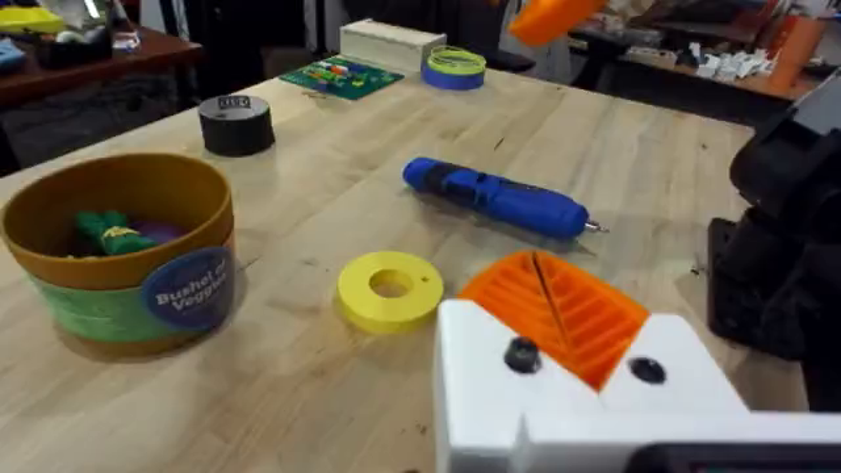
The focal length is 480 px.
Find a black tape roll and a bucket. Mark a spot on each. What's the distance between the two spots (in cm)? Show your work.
Black tape roll: pixel (237, 125), depth ≈ 57.0 cm
Bucket: pixel (125, 284), depth ≈ 28.5 cm
Offset in the image plane ≈ 16.9 cm
Depth offset = 57.0 - 28.5 = 28.5 cm
Distance = sqrt(offset in the image plane^2 + depth offset^2) = sqrt(16.9^2 + 28.5^2) = 33.1 cm
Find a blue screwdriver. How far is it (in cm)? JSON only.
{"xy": [497, 197], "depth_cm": 49.5}
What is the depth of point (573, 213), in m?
0.468
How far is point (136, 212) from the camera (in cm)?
39.5
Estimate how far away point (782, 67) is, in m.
1.609
